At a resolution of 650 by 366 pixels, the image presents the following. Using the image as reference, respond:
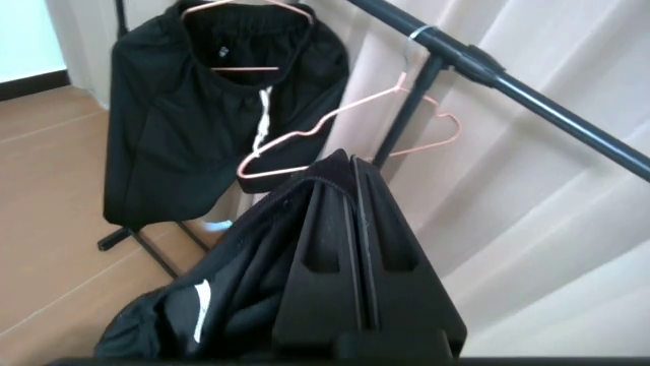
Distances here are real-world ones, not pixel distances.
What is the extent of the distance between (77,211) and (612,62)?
1.72m

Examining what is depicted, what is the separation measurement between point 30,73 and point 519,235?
7.933ft

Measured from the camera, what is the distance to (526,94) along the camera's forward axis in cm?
37.0

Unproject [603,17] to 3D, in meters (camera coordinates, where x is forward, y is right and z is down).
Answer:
(0.480, 0.401, -0.243)

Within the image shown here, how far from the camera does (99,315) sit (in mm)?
1138

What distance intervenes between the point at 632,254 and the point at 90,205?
173.2 cm

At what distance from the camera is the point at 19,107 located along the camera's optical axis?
62.67 inches

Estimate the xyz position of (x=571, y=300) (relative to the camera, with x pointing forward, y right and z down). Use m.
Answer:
(0.679, 0.501, 0.237)

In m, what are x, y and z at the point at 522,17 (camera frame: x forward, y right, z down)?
(0.504, 0.299, -0.256)

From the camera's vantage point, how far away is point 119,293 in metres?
1.21

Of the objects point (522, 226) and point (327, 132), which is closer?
point (522, 226)

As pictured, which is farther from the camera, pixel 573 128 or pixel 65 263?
pixel 65 263

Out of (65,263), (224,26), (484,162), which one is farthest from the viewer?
(65,263)

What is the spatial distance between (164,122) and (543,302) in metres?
0.87

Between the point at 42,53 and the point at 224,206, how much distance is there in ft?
4.67

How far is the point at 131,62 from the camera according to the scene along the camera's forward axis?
53.3 cm

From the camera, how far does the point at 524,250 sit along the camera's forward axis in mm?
692

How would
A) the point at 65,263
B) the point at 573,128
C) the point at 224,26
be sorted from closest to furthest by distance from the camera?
the point at 573,128 → the point at 224,26 → the point at 65,263

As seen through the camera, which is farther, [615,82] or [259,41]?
[259,41]

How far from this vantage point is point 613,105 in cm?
49.5

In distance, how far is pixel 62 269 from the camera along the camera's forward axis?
3.892 feet

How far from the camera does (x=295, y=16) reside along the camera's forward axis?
0.61 m

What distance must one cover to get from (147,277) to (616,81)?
1.48 meters
